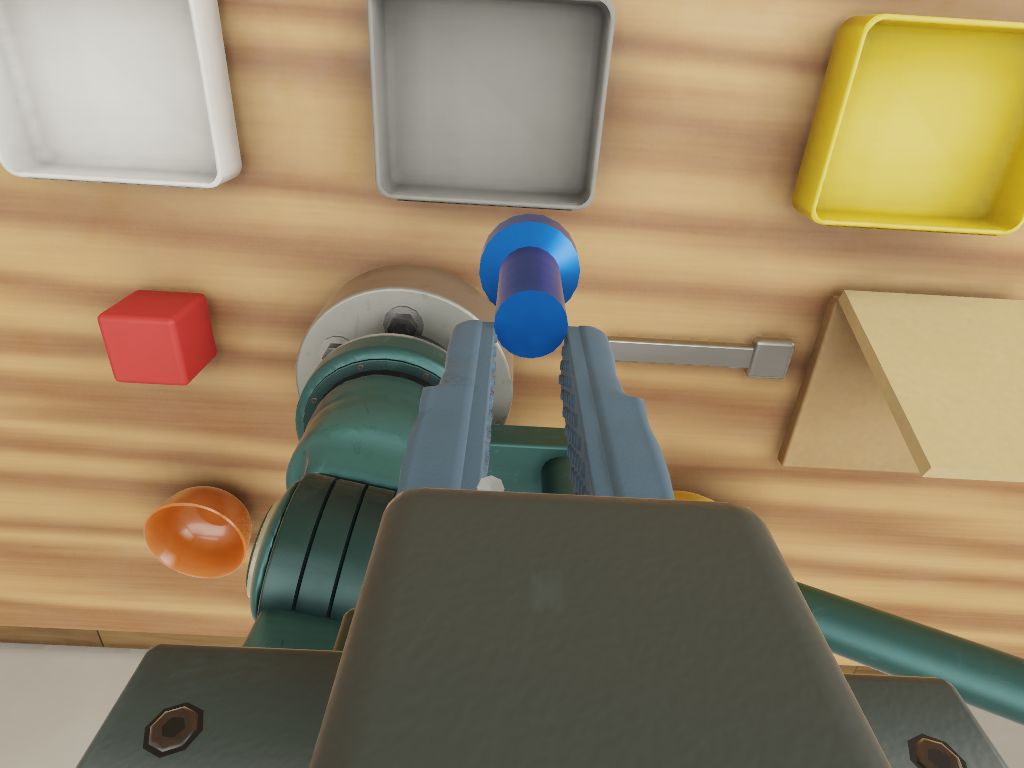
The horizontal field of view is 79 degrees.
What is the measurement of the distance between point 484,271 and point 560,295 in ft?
0.133

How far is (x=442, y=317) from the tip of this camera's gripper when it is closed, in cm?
23.4

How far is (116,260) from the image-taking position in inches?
16.79

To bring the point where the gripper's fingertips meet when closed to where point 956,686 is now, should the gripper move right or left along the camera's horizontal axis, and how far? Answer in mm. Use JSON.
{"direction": "right", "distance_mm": 180}

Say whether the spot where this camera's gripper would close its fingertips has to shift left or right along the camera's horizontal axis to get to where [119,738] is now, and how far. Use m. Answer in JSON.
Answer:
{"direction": "left", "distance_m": 0.038}

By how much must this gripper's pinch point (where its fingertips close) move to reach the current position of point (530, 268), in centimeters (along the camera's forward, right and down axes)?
(0.1, 0.1, -2.3)

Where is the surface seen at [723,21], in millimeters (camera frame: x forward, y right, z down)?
(354, 121, -207)

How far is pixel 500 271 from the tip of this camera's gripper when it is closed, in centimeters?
3.2

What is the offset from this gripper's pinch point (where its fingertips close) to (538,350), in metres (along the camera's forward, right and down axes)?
(-0.006, 0.002, 0.000)

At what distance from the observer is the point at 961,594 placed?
57.3cm

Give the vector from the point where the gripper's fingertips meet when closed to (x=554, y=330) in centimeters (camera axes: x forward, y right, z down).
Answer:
(-0.9, 0.6, -0.5)

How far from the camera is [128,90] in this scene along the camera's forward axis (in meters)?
0.371

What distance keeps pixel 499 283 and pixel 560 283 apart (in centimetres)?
1.7

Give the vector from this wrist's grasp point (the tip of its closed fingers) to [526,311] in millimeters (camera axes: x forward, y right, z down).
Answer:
(-11, -1, -10)

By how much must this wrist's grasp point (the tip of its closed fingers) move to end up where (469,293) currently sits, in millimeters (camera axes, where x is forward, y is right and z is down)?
(249, -33, -52)

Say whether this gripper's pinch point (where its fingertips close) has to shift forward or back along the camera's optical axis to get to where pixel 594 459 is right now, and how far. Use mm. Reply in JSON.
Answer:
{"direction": "back", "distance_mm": 57}

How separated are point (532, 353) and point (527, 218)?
0.052 m

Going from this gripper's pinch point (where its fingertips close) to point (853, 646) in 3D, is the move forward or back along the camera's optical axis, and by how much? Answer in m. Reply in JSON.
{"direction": "forward", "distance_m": 0.106}

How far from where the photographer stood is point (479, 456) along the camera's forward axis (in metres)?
0.110

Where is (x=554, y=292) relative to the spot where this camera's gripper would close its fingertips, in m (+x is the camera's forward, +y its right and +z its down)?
(-0.009, 0.006, -0.015)
